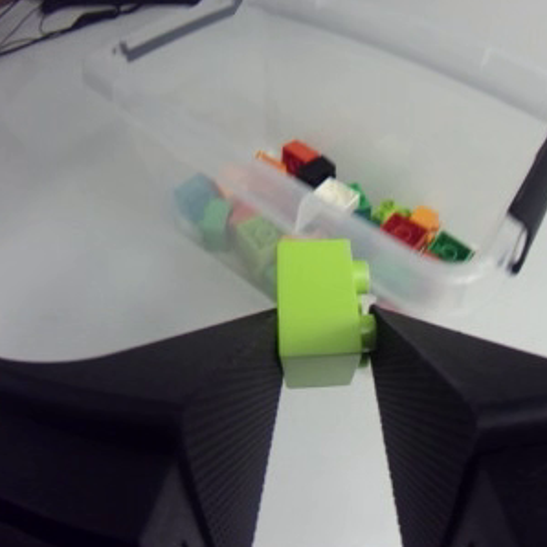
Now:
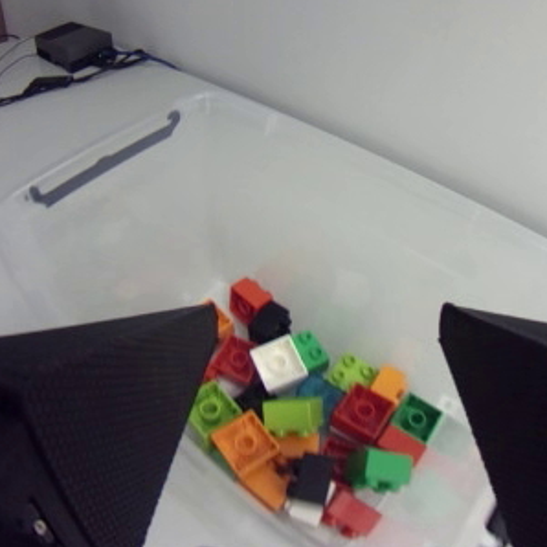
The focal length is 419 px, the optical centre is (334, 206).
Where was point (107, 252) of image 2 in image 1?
[178, 107]
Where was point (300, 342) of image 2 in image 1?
[345, 187]
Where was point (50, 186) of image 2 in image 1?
[136, 42]
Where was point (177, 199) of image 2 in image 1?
[238, 68]
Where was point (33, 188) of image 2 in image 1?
[122, 43]
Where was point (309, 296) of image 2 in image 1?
[352, 154]
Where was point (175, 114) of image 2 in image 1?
out of view
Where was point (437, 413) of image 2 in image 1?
[468, 251]
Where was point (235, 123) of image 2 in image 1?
[290, 2]
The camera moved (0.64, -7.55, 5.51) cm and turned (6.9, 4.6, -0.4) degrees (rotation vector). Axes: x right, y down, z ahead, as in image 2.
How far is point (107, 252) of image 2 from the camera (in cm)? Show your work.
Same point in image 1: (178, 107)
Lens distortion: too large to triangulate
Depth by eye ~ 26.0 cm
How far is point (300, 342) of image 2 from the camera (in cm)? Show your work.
Same point in image 1: (345, 187)
Lens distortion: too large to triangulate
Depth by eye ~ 31.1 cm
